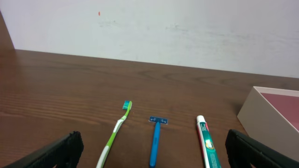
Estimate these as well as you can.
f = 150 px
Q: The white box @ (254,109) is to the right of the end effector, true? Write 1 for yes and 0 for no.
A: 1
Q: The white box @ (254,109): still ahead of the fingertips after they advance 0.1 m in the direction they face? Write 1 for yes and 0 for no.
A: 1
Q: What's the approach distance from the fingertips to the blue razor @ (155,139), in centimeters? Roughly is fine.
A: The remaining forward travel before the fingers are even with the blue razor @ (155,139) is 13 cm.
